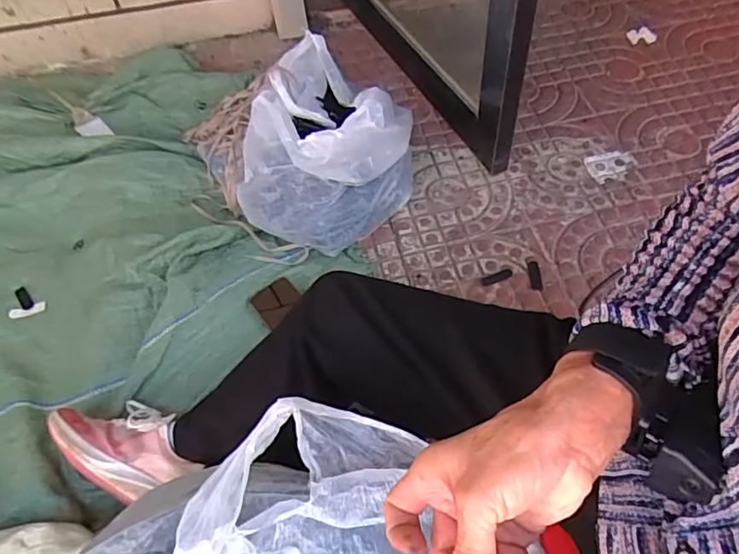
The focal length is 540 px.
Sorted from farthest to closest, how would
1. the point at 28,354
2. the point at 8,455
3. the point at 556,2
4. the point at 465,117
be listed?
the point at 556,2 > the point at 465,117 > the point at 28,354 > the point at 8,455

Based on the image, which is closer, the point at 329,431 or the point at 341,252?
the point at 329,431

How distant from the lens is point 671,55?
135.3 centimetres

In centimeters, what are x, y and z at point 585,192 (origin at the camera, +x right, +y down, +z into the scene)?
(43.3, -16.8, 105.2)

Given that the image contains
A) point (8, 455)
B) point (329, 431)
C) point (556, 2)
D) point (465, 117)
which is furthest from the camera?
point (556, 2)

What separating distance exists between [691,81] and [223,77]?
3.653 feet

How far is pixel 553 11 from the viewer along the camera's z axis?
1.50 meters

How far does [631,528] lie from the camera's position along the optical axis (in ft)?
1.01

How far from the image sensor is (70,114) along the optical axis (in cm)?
116.9

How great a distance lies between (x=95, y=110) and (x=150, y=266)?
444 mm

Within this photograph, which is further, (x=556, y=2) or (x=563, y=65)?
(x=556, y=2)

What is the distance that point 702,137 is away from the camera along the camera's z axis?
3.737 ft

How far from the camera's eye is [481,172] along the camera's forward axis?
110.2 cm

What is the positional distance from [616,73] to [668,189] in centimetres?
42.6

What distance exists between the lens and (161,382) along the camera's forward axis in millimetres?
840

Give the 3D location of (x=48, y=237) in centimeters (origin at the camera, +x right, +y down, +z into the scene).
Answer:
(-59.2, -7.1, 102.9)

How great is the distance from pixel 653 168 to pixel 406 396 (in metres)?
0.87

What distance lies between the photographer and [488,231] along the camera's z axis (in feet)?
3.29

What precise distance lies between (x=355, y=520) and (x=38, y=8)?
131.9cm

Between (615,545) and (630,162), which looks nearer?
(615,545)

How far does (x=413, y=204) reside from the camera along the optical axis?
105.7 cm

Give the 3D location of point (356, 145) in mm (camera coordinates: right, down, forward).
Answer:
(-19, -209, 858)

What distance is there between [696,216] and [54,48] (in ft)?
4.70
